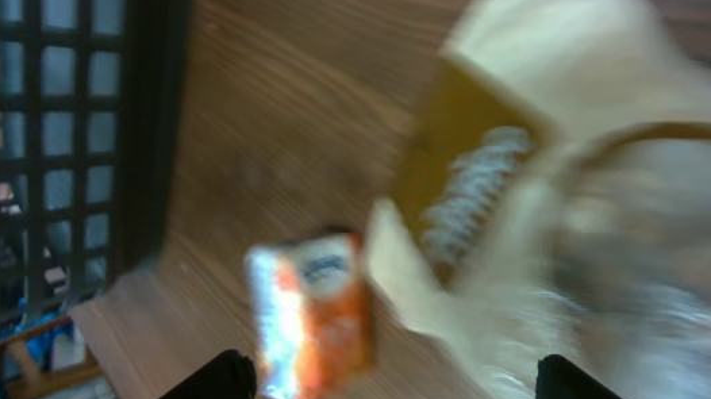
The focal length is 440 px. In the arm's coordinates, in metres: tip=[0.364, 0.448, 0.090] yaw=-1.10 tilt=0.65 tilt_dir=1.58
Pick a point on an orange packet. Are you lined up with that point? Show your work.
Orange packet: at (307, 283)
Spot straight below the gripper: (538, 275)
Gap right in the picture ≈ -0.090 m
Gap up in the picture ≈ -0.011 m
Picture right, in the arm's axes = (cos(yaw), sin(yaw)) = (cos(-1.10), sin(-1.10)) = (0.454, -0.891)
Picture up, in the arm's axes = (-sin(yaw), cos(yaw)) = (0.891, 0.454)
Move = gap right · picture right + gap up · picture up = -0.090 · (0.454, -0.891) + (-0.011) · (0.891, 0.454) = (-0.051, 0.075) m
New position = tip + move = (0.364, 0.448) + (-0.051, 0.075) = (0.313, 0.523) m
Distance to move = √((-0.051)² + 0.075²) = 0.091 m
Lined up (within 0.02 m)? 0.091 ≥ 0.02, so no
